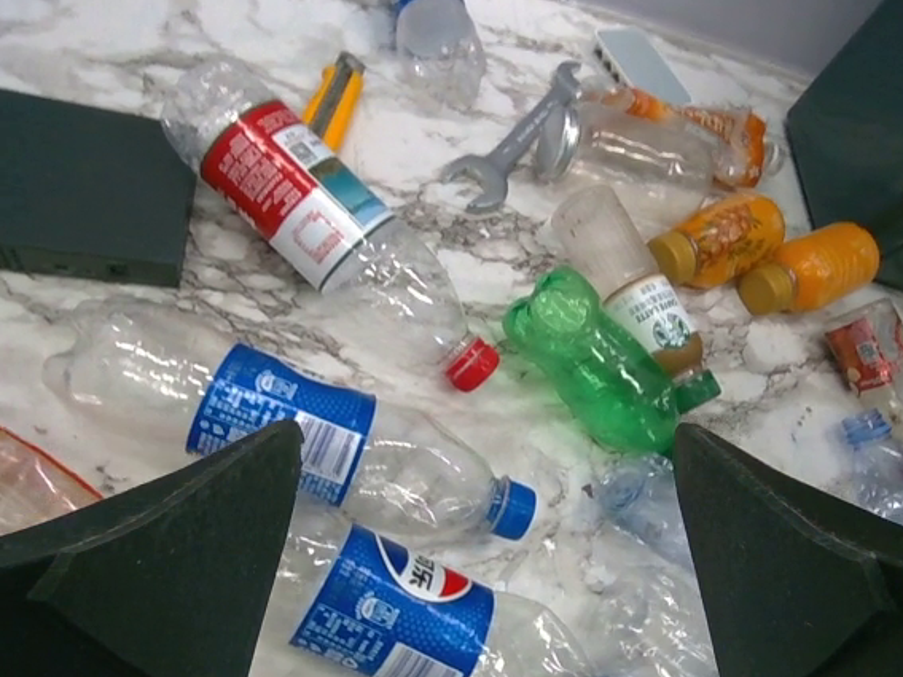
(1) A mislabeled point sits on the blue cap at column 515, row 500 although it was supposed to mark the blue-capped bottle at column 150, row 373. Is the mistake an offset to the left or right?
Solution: right
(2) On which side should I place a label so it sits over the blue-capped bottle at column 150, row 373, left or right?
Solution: left
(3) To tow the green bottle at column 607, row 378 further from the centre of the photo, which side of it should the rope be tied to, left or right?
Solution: right
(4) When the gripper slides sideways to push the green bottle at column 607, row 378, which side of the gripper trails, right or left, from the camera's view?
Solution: left
